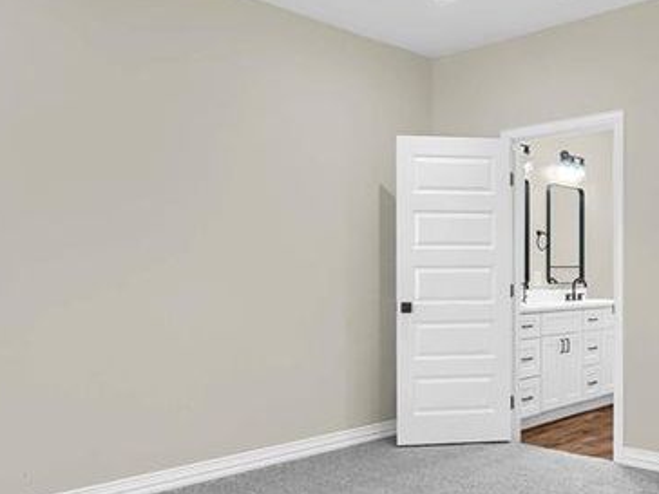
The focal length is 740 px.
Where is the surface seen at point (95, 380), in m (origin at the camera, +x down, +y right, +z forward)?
(0.66, -1.11, 3.78)

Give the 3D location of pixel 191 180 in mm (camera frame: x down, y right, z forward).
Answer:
(-348, -712, 4168)

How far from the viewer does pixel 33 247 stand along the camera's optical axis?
11.9 ft

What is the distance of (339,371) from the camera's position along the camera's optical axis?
4790 millimetres

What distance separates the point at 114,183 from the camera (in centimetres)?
388

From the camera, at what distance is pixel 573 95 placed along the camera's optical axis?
4478mm

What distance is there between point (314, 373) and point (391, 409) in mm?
741

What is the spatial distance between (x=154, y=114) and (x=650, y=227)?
109 inches

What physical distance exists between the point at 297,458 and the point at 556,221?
3662mm

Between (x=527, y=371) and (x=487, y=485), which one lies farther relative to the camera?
(x=527, y=371)

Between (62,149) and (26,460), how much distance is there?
1.44 metres

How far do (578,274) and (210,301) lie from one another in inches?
159

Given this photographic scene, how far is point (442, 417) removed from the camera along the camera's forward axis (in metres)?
4.70

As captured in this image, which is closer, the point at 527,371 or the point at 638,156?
the point at 638,156

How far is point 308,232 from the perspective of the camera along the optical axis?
4.68m

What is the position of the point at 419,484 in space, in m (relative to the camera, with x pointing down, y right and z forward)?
(1.27, 0.49, 3.84)

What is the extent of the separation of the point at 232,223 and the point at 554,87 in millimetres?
2168

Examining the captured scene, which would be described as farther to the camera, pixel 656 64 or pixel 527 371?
pixel 527 371

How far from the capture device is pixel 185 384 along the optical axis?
4.10 metres

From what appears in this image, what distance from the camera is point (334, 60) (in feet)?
16.0

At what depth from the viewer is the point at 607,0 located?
13.6 ft
